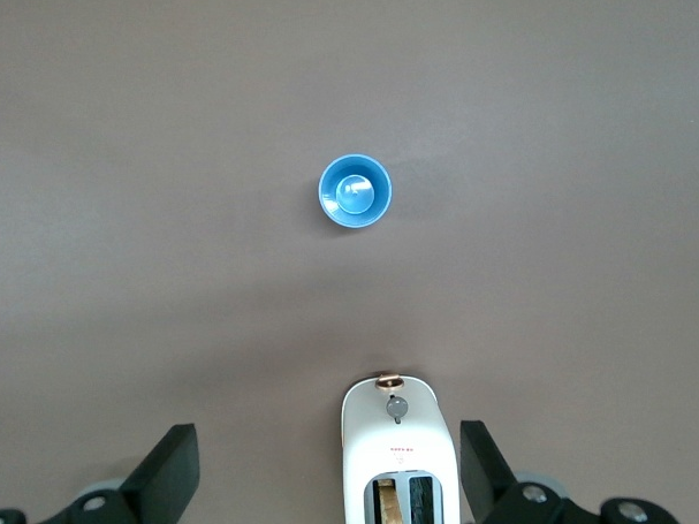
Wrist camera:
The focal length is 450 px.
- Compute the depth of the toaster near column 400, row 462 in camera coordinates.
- 47.9 centimetres.
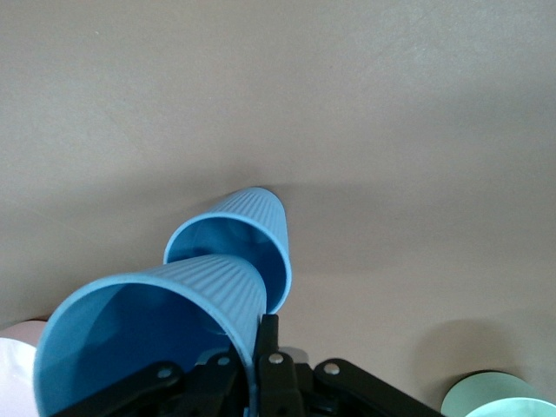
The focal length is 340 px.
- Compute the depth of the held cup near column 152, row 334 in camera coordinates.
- 18.2 centimetres.
